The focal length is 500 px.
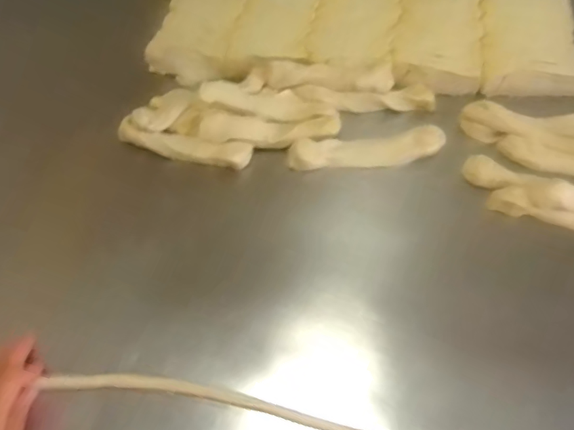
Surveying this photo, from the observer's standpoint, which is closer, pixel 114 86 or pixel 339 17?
pixel 339 17

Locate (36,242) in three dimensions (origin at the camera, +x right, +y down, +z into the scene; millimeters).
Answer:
(-573, 62, 1142)

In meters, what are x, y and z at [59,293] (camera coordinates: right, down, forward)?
(-0.568, 0.197, 1.253)

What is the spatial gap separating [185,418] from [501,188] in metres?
0.38

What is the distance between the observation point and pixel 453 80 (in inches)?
23.84

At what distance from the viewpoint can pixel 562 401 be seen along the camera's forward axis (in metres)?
0.42

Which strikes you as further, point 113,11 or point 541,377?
point 113,11

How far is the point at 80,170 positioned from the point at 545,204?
1.03 metres

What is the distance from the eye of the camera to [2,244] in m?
1.04

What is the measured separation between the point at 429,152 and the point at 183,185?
0.910 feet

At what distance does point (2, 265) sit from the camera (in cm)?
105.6

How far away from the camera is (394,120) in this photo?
0.61 m

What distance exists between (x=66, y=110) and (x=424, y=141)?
856mm

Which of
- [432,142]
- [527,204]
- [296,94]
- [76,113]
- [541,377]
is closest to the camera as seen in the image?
[541,377]

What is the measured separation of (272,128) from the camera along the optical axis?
0.57 m

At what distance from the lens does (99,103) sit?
3.861ft

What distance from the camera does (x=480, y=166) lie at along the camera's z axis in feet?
1.75

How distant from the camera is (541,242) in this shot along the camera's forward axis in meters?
0.50

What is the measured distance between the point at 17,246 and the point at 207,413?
0.85 meters

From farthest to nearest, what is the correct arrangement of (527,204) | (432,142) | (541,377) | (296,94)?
1. (296,94)
2. (432,142)
3. (527,204)
4. (541,377)

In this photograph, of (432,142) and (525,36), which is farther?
(525,36)

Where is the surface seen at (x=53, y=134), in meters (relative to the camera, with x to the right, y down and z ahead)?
(-0.500, -0.172, 1.068)

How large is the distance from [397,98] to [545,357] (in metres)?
0.32
